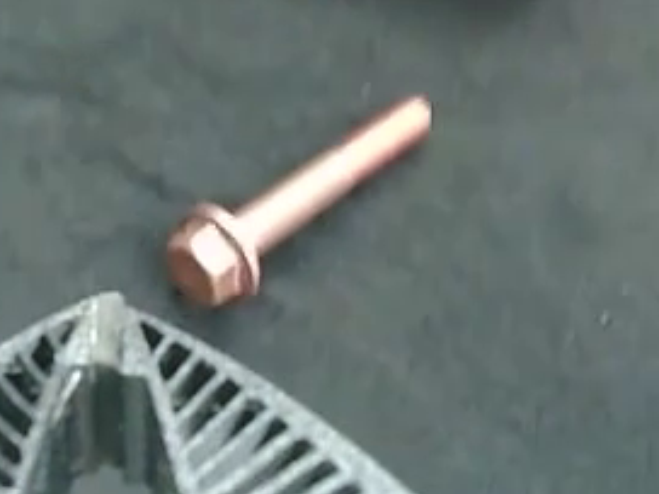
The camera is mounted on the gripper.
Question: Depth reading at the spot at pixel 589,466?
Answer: Roughly 21 centimetres from the viewpoint.

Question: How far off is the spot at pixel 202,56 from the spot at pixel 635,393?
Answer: It's about 11 centimetres.

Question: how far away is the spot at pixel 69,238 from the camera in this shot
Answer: Somewhere near 20 centimetres.

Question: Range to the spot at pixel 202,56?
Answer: Estimated at 23 centimetres.

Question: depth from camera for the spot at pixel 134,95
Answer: Around 22 centimetres.

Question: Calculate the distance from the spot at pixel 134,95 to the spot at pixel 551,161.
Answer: It's about 9 centimetres.

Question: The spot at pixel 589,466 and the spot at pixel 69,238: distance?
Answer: About 11 centimetres apart.

